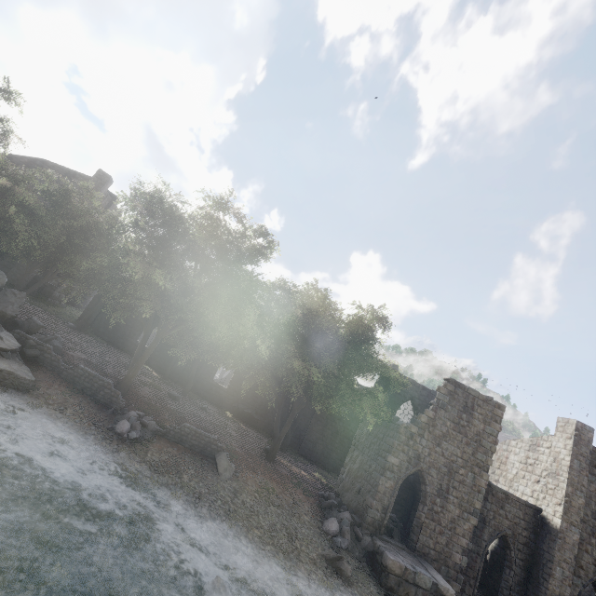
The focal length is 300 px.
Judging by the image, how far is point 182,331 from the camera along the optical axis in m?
22.8

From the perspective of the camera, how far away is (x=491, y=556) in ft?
67.2

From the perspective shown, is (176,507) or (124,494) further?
(176,507)

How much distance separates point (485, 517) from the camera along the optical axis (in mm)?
18062

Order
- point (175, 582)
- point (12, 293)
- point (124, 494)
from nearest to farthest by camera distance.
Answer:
point (175, 582) < point (124, 494) < point (12, 293)

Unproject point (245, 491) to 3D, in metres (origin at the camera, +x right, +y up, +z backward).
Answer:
(-2.44, -8.97, -13.83)

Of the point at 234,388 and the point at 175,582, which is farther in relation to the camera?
the point at 234,388

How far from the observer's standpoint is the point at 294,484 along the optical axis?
17.2 metres

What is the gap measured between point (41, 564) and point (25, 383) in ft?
24.2

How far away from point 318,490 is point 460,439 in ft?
30.2

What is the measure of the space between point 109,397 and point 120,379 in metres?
3.39

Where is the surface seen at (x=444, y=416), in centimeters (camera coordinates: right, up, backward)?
(892, -722, -1812)

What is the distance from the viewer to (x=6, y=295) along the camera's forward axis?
1503 centimetres

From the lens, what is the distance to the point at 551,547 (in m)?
17.2

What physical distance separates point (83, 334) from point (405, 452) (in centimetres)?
2536

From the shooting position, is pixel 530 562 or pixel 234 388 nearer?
pixel 530 562

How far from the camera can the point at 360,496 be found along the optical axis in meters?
17.7

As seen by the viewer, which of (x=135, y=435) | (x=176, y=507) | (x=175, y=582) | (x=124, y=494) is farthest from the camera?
(x=135, y=435)

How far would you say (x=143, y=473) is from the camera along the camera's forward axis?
1148cm

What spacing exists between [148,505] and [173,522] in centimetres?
106

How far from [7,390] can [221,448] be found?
9040 mm

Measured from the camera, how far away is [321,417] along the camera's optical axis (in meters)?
30.2

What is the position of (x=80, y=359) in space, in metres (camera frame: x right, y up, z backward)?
(-11.97, -3.41, -16.41)
